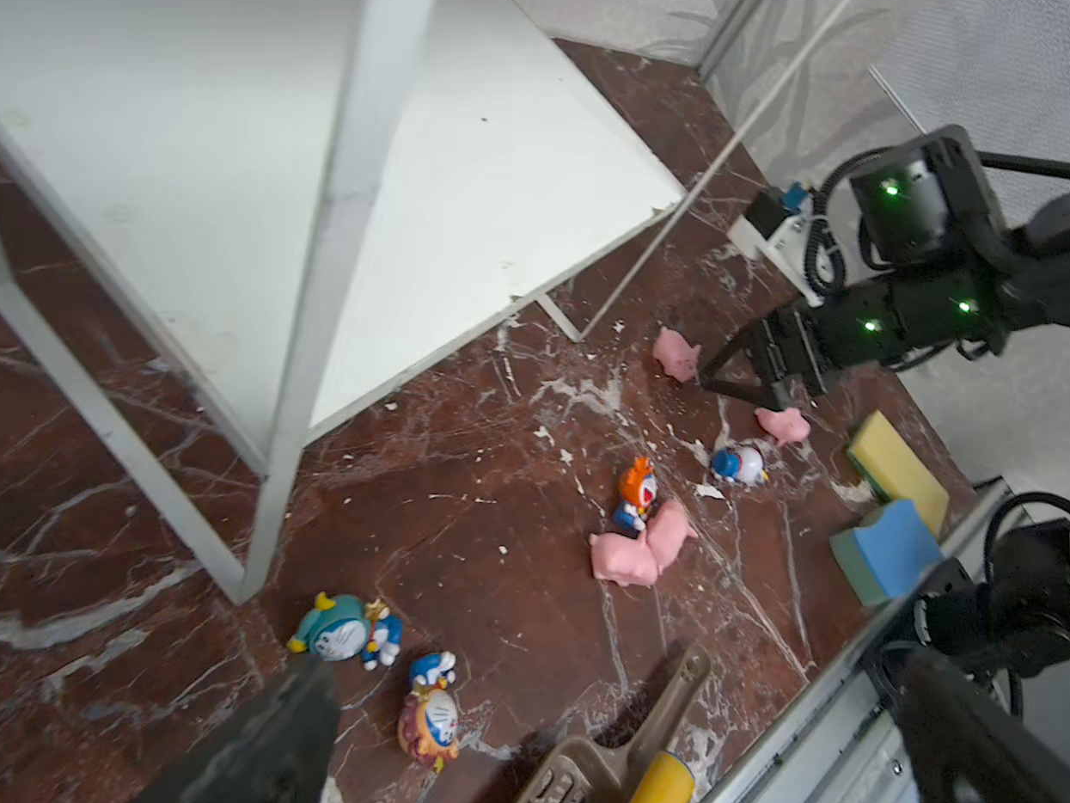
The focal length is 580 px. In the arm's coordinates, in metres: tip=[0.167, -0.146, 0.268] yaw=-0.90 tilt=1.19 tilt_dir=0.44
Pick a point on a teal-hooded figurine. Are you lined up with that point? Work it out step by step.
Teal-hooded figurine: pixel (341, 628)
Where the gripper would land if lowered vertically: (337, 790)
Gap right in the image ≈ -0.019 m
Gap up in the image ≈ 0.060 m
Image right, in the arm's axes = (cos(yaw), sin(yaw)) = (cos(-0.90), sin(-0.90)) = (0.622, -0.783)
Image up, in the arm's axes = (-sin(yaw), cos(yaw)) = (0.783, 0.622)
Move = gap right × image right + gap up × image up = -0.019 × (0.622, -0.783) + 0.060 × (0.783, 0.622) = (0.035, 0.052) m
Goal = tip + move = (0.167, -0.146) + (0.035, 0.052) = (0.202, -0.094) m
Length of the move = √(0.035² + 0.052²) = 0.063 m
Lined up (within 0.02 m)? 0.063 ≥ 0.02, so no
